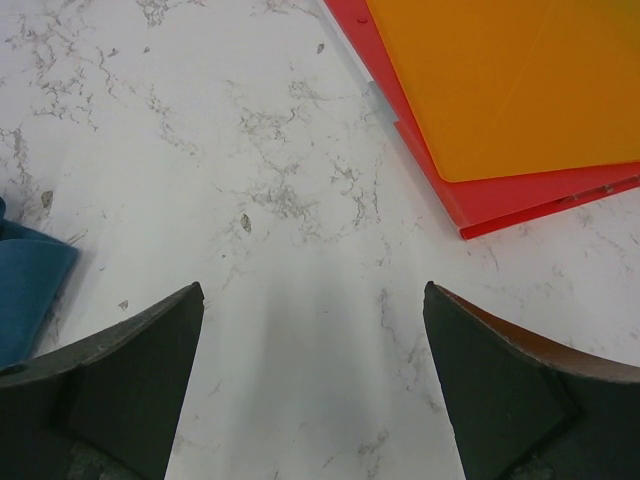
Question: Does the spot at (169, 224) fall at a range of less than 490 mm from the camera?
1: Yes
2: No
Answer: 1

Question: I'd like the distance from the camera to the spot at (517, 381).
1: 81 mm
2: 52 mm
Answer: 1

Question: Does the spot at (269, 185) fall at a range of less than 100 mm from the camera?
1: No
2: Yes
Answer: 1

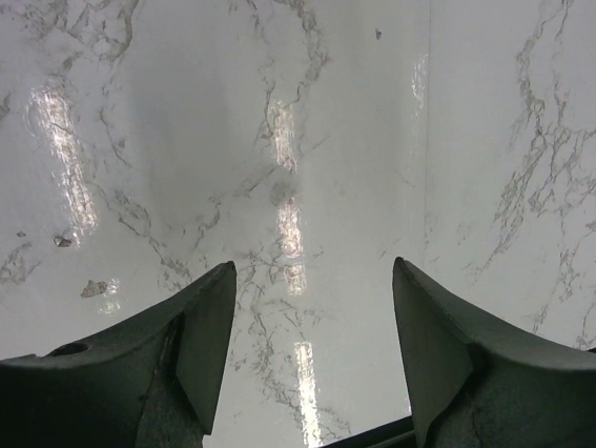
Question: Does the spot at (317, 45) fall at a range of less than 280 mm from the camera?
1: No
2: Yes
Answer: 2

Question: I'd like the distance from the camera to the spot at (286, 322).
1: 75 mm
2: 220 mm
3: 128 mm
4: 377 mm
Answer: 2

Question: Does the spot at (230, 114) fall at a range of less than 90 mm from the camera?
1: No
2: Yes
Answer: 1

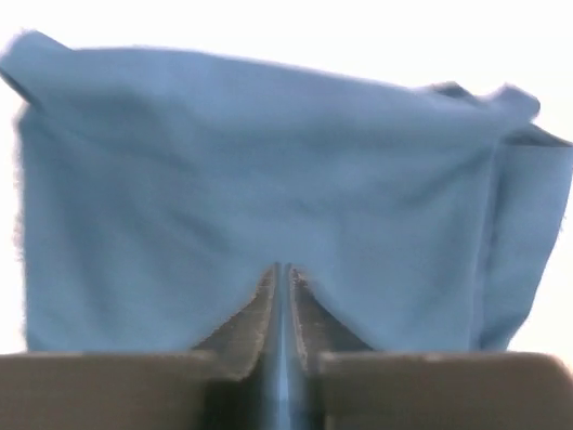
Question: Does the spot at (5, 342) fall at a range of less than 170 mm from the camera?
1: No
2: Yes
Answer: 1

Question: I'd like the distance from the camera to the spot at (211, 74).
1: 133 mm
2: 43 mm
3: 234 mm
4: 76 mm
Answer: 3

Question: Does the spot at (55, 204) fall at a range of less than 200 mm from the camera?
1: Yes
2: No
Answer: 2

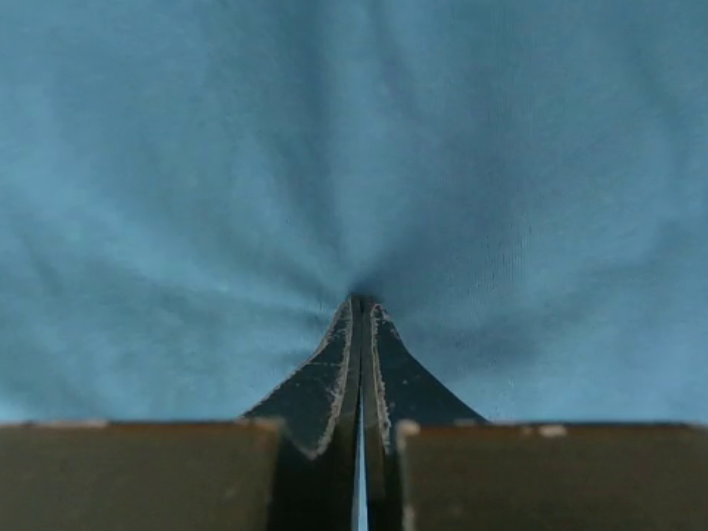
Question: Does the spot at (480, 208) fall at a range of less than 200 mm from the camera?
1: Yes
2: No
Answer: 1

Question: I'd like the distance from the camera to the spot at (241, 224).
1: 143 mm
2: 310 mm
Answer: 1

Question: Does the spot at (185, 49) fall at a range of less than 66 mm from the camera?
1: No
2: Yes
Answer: 1

